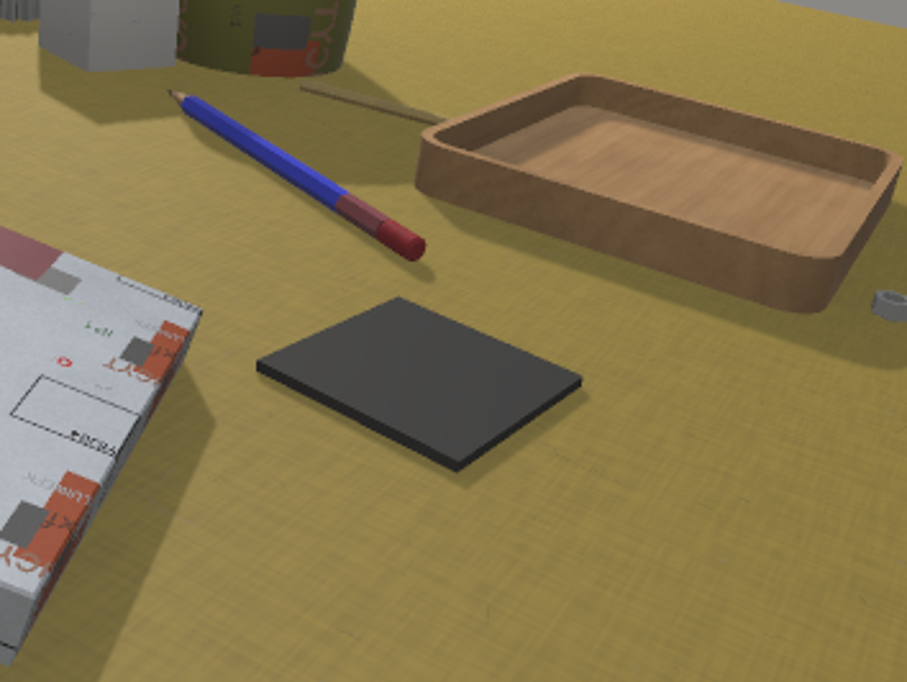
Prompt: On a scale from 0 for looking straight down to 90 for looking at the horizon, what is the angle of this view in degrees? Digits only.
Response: 64

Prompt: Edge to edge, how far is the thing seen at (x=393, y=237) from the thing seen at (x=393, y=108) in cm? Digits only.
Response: 5.7

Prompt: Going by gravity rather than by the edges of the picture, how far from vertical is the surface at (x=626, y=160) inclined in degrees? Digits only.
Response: 90

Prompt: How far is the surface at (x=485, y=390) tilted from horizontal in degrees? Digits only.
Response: 0

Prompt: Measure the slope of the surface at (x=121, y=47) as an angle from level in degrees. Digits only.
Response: 90

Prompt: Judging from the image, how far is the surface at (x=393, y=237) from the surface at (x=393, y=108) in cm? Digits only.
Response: 13.7

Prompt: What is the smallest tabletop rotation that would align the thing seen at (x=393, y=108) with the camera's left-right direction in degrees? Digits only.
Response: 23

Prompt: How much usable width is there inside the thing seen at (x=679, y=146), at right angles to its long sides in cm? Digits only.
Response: 12.4

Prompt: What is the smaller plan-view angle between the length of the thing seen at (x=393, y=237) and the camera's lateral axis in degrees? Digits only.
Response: 51

